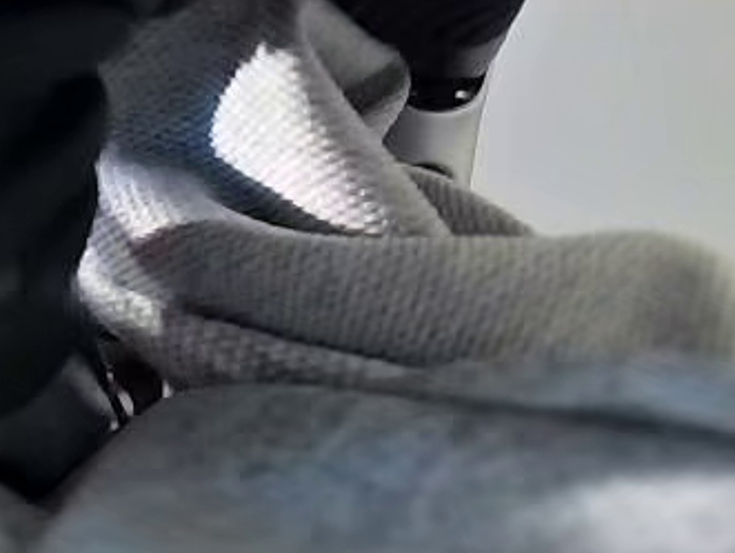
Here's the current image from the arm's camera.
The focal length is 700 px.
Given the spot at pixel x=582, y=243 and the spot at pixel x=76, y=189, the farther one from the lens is the spot at pixel x=582, y=243.
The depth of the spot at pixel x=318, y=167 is 7.5 cm.
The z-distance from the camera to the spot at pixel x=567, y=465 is 7.5 cm.
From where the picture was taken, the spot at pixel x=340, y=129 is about 7.5 cm away.
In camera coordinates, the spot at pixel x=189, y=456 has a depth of 7.1 cm.
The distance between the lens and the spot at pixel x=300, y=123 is 7.4 cm.
